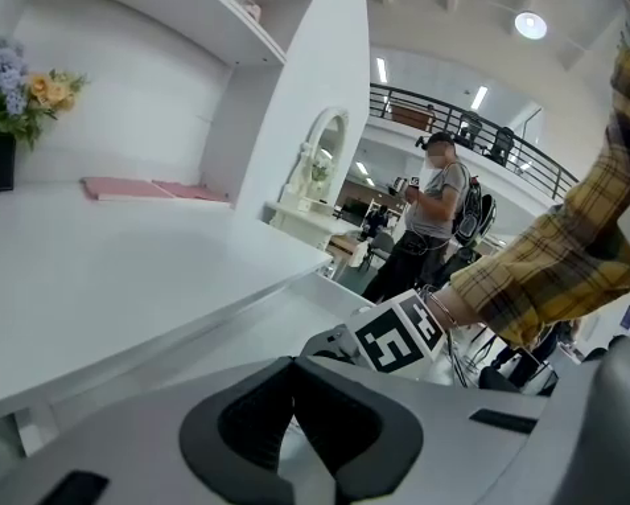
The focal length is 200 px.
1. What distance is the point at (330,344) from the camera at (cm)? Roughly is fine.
24
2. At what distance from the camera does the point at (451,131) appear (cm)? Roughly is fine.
328
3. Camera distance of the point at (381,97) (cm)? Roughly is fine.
365
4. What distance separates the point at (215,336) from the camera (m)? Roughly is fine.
0.29
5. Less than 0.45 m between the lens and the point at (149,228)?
yes
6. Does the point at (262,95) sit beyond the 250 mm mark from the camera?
yes
